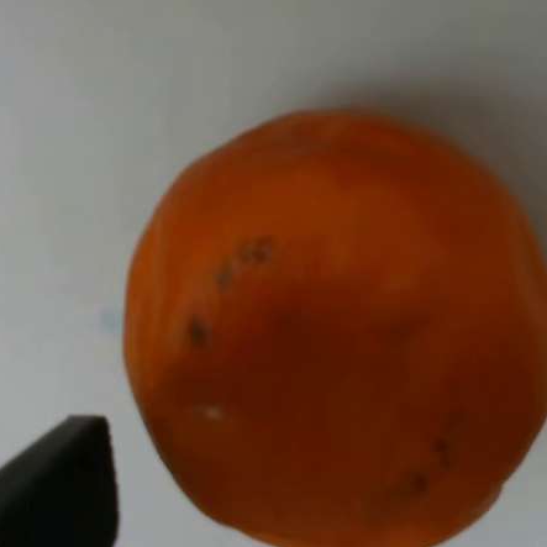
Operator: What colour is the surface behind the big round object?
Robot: Pale grey or white
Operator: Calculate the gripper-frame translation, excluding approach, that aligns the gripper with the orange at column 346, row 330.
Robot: Left: 0.5 cm, then up: 2.3 cm.
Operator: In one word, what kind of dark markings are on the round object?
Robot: Spots
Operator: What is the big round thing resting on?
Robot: It is resting on a plain, light-coloured surface.
